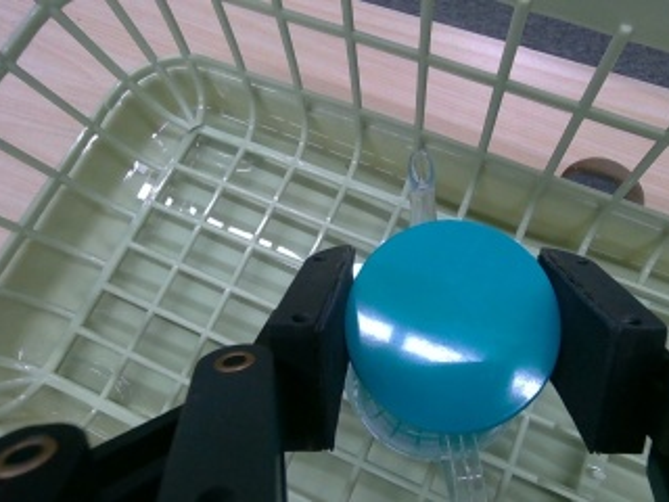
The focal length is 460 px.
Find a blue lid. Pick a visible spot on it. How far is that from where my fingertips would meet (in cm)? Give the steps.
Where the fingertips would meet: at (438, 277), depth ~ 11.2 cm
Blue lid: at (450, 316), depth ~ 7.7 cm
Forward = object depth - fingertip depth = 7.7 - 11.2 = -3.5 cm
Right of the fingertips ~ -0.1 cm
Down from the fingertips ~ 0.5 cm
Straight-line distance = sqrt(forward**2 + right**2 + down**2) = sqrt((-3.5)**2 + (-0.1)**2 + 0.5**2) = 3.5 cm
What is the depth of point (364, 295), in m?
0.079
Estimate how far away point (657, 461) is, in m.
0.069
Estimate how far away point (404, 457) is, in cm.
20.0
